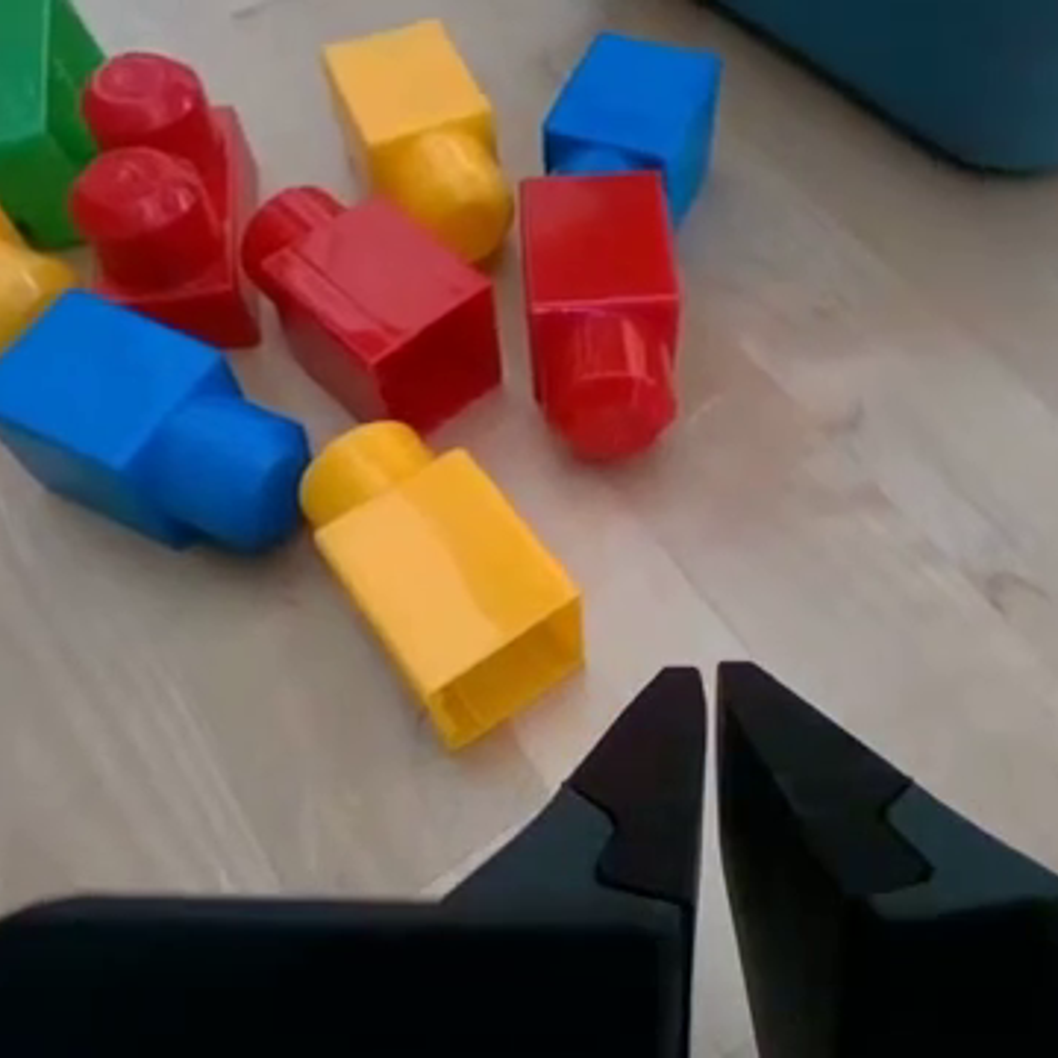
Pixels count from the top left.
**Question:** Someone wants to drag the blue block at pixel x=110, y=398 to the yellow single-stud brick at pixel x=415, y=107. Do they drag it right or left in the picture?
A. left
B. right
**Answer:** B

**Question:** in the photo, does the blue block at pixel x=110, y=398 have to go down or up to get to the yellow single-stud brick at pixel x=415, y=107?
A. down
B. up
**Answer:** B

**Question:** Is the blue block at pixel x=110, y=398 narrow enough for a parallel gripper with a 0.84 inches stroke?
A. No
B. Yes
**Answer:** A

